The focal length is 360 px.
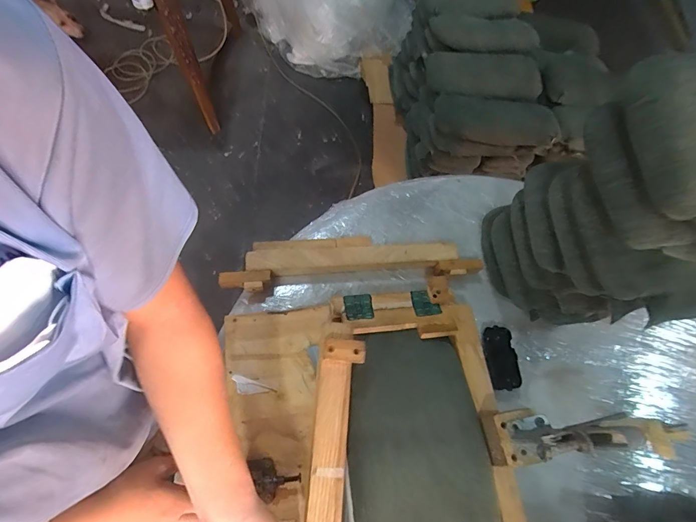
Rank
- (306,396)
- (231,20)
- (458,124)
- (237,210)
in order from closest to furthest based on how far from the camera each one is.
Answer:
(306,396) < (458,124) < (237,210) < (231,20)

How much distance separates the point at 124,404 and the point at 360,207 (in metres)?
0.542

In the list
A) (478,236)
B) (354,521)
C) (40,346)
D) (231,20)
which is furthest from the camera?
(231,20)

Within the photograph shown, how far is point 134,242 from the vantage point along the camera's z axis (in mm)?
271

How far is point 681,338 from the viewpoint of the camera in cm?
73.8

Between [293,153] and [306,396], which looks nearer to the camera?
[306,396]

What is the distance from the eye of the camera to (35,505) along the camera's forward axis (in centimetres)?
26.9

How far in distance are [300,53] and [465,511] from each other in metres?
2.182

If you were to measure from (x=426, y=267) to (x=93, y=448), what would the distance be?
56.2 centimetres

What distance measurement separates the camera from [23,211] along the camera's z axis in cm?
17.2

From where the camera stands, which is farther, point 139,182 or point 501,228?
point 501,228

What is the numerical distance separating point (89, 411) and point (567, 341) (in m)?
0.756

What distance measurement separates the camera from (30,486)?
26.6 centimetres

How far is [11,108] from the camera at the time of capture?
0.153m

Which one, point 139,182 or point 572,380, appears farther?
point 572,380

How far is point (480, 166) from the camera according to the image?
1.402m

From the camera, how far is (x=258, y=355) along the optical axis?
611 mm

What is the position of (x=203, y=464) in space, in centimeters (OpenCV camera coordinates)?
(-15.1, 21.2, 38.0)

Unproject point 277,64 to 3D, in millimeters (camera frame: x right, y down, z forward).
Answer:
(-413, -1155, 2140)

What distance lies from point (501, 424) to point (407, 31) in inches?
73.12

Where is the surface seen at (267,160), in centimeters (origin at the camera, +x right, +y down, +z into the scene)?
(-40.1, -49.8, 180.3)

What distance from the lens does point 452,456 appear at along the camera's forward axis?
52.5 centimetres

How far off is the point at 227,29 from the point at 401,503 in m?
2.316
